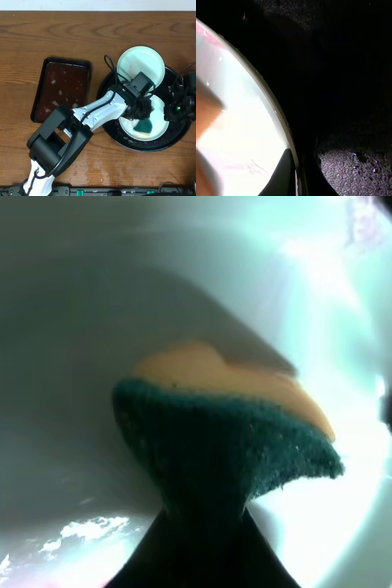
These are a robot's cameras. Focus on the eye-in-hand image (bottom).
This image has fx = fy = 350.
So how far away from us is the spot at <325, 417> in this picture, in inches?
4.4 inches
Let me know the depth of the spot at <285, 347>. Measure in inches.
4.2 inches
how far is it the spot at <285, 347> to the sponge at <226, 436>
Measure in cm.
3.8 centimetres
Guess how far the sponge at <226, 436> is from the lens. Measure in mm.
84 millimetres
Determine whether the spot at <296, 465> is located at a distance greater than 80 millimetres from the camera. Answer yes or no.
yes
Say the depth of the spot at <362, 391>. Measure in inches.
4.6 inches
